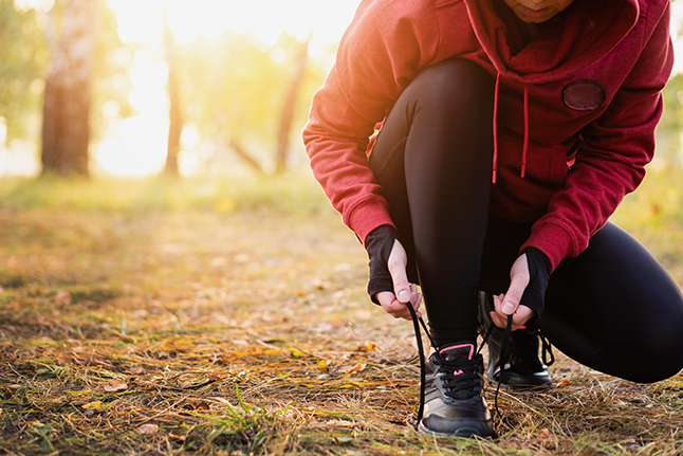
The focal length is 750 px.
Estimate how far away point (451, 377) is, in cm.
105.9
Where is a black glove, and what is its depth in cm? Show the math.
Position in the image: (380, 259)
Edges: (377, 304), (382, 225)
Apparent span = sqrt((382 - 377)^2 + (304 - 225)^2) = 79 px
Actual span: about 11.1 cm
Distance = focal length * actual span / apparent span = 750 * 11.1 / 79 = 105.4 cm
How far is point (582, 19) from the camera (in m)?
1.070
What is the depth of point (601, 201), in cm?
110.9
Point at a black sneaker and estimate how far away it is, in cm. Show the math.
Position in the image: (456, 394)
Edges: (454, 345), (458, 436)
Apparent span = sqrt((458 - 454)^2 + (436 - 345)^2) = 91 px
Actual span: about 12.8 cm
Distance = focal length * actual span / apparent span = 750 * 12.8 / 91 = 105.5 cm
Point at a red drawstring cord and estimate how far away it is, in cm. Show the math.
Position in the image: (496, 127)
Edges: (494, 183), (498, 73)
Apparent span = sqrt((498 - 494)^2 + (183 - 73)^2) = 110 px
Actual span: about 16.1 cm
Distance = focal length * actual span / apparent span = 750 * 16.1 / 110 = 109.8 cm
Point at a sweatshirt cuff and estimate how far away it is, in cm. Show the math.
Position in the image: (551, 242)
Edges: (531, 234), (574, 253)
Apparent span = sqrt((574 - 531)^2 + (253 - 234)^2) = 47 px
Actual span: about 6.7 cm
Distance = focal length * actual span / apparent span = 750 * 6.7 / 47 = 106.9 cm
